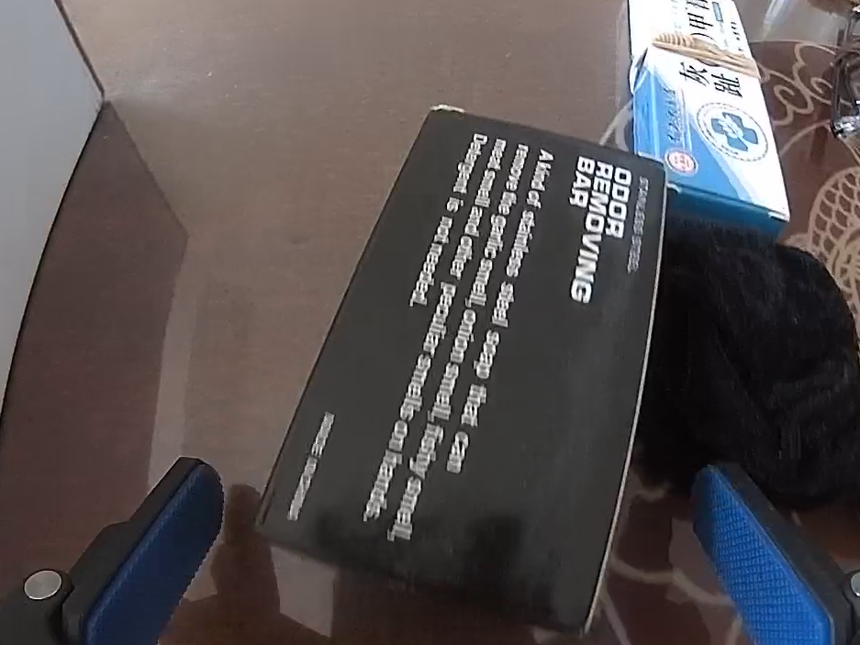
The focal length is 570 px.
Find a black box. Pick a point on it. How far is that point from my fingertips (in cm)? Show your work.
Where the fingertips would meet: at (452, 449), depth ~ 13.1 cm
Black box: at (476, 363), depth ~ 9.9 cm
Forward = object depth - fingertip depth = 9.9 - 13.1 = -3.2 cm
Right of the fingertips ~ 0.4 cm
Down from the fingertips ~ -2.4 cm
Straight-line distance = sqrt(forward**2 + right**2 + down**2) = sqrt((-3.2)**2 + 0.4**2 + (-2.4)**2) = 4.0 cm
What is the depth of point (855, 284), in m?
0.152
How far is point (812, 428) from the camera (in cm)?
9.8
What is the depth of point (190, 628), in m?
0.104
